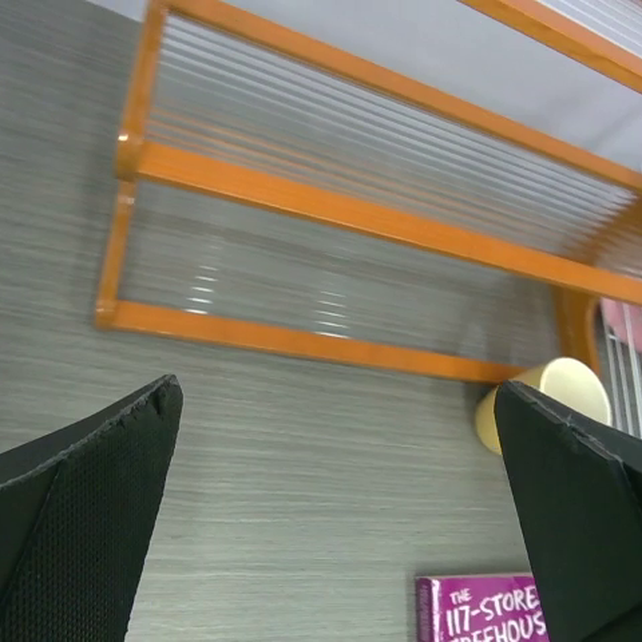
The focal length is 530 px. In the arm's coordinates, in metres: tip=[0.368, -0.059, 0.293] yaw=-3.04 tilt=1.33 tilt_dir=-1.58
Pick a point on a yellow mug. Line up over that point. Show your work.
Yellow mug: pixel (565, 380)
Where the gripper would land: (179, 494)
Gap right in the picture ~ 0.305 m
Gap up in the picture ~ 0.104 m
Picture right, in the arm's axes = (cos(yaw), sin(yaw)) = (cos(-3.04), sin(-3.04)) = (-0.995, -0.101)
Picture up, in the arm's axes = (-sin(yaw), cos(yaw)) = (0.101, -0.995)
Move = gap right * picture right + gap up * picture up = 0.305 * (-0.995, -0.101) + 0.104 * (0.101, -0.995) = (-0.293, -0.134) m
New position = tip + move = (0.368, -0.059) + (-0.293, -0.134) = (0.075, -0.193) m
Distance to move = sqrt((-0.293)**2 + (-0.134)**2) = 0.322 m
Lined up already (within 0.02 m)? 0.322 >= 0.02, so no
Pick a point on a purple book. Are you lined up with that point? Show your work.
Purple book: pixel (464, 607)
Where the gripper would land: (179, 494)
Gap right in the picture ~ 0.227 m
Gap up in the picture ~ -0.077 m
Picture right, in the arm's axes = (cos(yaw), sin(yaw)) = (cos(-3.04), sin(-3.04)) = (-0.995, -0.101)
Picture up, in the arm's axes = (-sin(yaw), cos(yaw)) = (0.101, -0.995)
Move = gap right * picture right + gap up * picture up = 0.227 * (-0.995, -0.101) + (-0.077) * (0.101, -0.995) = (-0.234, 0.054) m
New position = tip + move = (0.368, -0.059) + (-0.234, 0.054) = (0.134, -0.005) m
Distance to move = sqrt((-0.234)**2 + 0.054**2) = 0.240 m
Lined up (within 0.02 m)? 0.240 >= 0.02, so no
